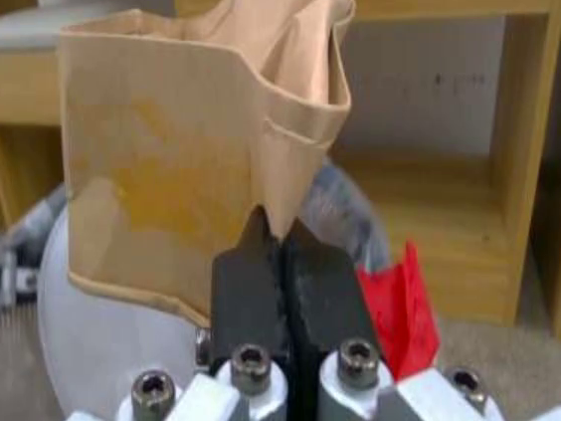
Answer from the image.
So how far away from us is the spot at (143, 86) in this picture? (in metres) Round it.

0.15 metres

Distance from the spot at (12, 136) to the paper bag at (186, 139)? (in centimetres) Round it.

116 centimetres

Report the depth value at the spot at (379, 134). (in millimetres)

1344 millimetres

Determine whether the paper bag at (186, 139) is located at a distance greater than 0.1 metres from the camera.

Yes

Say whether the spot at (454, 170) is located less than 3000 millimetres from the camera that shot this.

Yes

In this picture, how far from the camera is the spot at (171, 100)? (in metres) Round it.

0.15 metres

